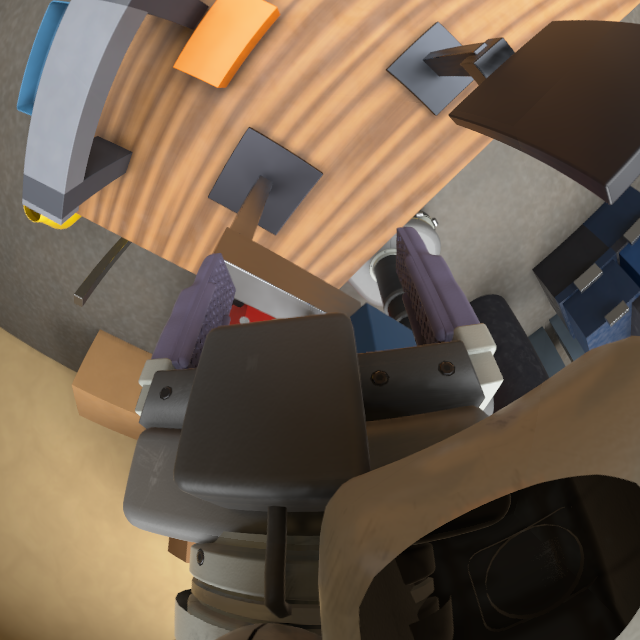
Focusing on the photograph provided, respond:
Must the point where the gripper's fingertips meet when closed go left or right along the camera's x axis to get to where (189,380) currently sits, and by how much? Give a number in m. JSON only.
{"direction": "left", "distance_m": 0.033}

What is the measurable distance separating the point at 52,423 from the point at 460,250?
3820 mm

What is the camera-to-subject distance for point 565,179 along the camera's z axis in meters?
1.07

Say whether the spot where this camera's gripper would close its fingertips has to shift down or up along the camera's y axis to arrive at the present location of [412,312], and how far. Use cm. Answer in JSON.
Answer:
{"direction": "down", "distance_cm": 3.0}

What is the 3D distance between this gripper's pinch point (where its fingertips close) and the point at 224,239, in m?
0.17

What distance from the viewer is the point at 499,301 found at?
1657 millimetres

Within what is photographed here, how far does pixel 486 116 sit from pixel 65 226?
1.49m

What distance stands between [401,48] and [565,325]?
7.178ft

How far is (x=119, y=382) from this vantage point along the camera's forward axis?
1.76m

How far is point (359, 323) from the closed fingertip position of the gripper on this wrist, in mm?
154

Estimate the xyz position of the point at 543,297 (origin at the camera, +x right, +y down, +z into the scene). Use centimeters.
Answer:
(171.6, -17.3, 172.9)

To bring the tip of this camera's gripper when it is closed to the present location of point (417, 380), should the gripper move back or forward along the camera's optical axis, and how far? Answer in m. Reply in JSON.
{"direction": "back", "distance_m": 0.088}

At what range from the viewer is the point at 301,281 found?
324mm

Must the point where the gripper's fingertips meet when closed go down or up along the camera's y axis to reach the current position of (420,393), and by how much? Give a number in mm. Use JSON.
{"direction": "down", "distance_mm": 51}

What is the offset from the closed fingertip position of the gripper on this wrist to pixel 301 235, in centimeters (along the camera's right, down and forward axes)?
(-3.3, -14.1, 41.8)

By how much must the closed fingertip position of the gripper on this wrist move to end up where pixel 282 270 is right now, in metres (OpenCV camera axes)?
(-0.036, -0.022, 0.158)

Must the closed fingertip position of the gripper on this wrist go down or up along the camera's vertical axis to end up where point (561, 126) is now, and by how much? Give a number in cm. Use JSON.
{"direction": "up", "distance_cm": 8.8}

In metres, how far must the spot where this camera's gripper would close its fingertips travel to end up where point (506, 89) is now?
0.24

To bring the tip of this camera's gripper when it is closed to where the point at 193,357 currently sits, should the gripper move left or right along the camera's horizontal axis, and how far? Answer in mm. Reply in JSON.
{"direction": "left", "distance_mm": 46}

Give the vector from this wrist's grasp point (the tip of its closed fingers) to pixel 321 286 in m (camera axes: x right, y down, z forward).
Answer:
(0.007, -0.007, 0.190)
